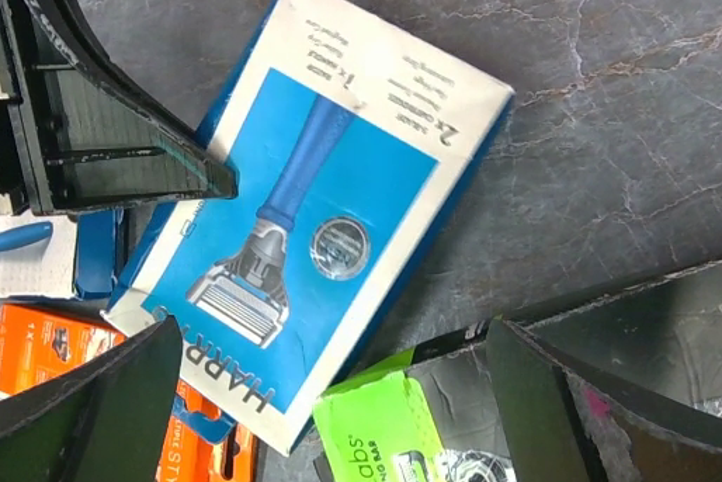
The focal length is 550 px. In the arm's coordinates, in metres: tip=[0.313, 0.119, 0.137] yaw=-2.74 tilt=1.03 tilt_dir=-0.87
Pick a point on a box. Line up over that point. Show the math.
Box: pixel (353, 129)
Going straight down, the gripper lands at: (449, 323)
Gap right in the picture ≈ -0.030 m
Gap up in the picture ≈ 0.086 m
Picture right, in the arm's axes = (cos(yaw), sin(yaw)) = (cos(-2.74), sin(-2.74)) = (-0.920, -0.391)
Picture up, in the arm's axes = (-sin(yaw), cos(yaw)) = (0.391, -0.920)
Move = gap right × picture right + gap up × picture up = -0.030 × (-0.920, -0.391) + 0.086 × (0.391, -0.920) = (0.061, -0.067) m
Target = tip + move = (0.313, 0.119) + (0.061, -0.067) = (0.374, 0.052) m
Distance to move = √(0.061² + (-0.067)²) = 0.091 m
Lined up already (within 0.02 m)? 0.091 ≥ 0.02, so no
